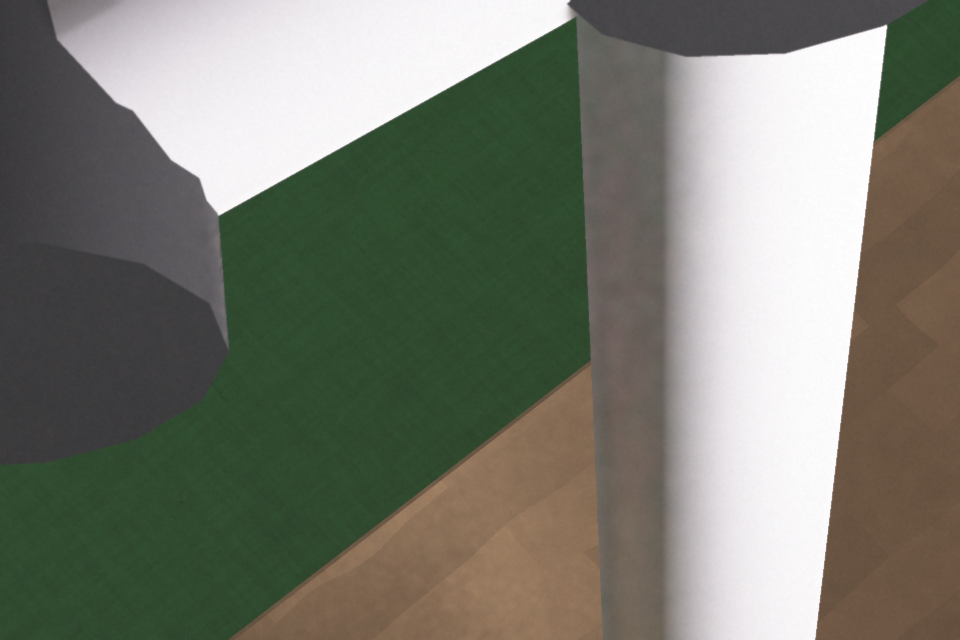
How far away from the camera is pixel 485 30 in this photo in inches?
17.12

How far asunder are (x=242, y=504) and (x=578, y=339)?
24.2 cm

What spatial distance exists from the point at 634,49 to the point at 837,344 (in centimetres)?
12.0

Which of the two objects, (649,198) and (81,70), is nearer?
(81,70)

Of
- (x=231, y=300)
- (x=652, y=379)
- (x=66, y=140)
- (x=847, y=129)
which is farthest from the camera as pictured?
(x=231, y=300)

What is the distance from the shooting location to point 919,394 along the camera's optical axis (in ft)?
3.62

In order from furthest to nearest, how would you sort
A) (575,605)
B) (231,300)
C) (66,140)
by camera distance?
(231,300) > (575,605) > (66,140)

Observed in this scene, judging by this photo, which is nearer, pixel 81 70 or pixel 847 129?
pixel 81 70

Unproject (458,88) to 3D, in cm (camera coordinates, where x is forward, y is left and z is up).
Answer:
(204.2, 1.4, 15.2)

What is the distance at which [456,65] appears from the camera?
44.0cm

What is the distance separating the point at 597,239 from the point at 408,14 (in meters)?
0.14

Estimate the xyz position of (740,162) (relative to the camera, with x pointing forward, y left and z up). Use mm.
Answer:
(503, -42, 25)

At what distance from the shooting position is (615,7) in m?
0.44

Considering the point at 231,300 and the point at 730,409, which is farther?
the point at 231,300

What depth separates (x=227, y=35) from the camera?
424 millimetres

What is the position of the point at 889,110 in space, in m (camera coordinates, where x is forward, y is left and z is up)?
(2.068, -0.272, 0.139)

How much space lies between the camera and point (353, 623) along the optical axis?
104.0 cm

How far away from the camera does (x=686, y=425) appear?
591 millimetres

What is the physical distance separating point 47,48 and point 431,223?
1.57 metres

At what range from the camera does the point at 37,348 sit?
43.2 cm

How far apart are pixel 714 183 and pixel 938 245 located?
640mm

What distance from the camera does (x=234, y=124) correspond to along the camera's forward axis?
43.0cm

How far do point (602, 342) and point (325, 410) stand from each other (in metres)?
1.33
